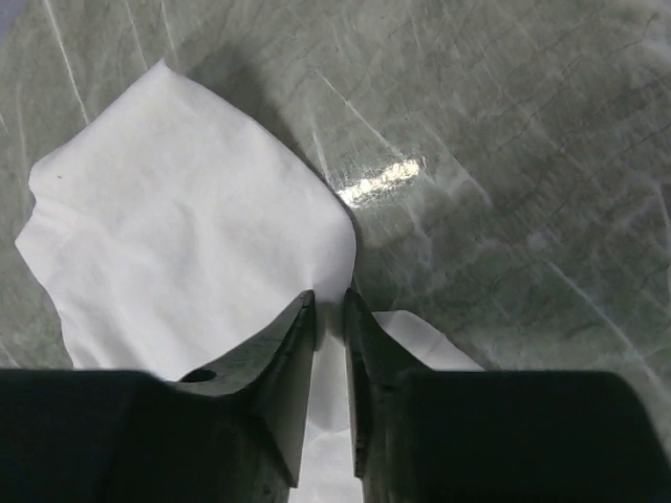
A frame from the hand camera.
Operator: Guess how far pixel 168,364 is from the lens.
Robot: Roughly 8.1 in
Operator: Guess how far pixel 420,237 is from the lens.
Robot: Roughly 5.4 in
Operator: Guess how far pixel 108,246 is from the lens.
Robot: Roughly 7.6 in
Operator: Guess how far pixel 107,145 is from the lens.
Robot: Roughly 6.5 in
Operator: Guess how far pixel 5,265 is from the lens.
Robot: Roughly 10.1 in
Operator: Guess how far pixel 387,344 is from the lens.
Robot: Roughly 3.7 in
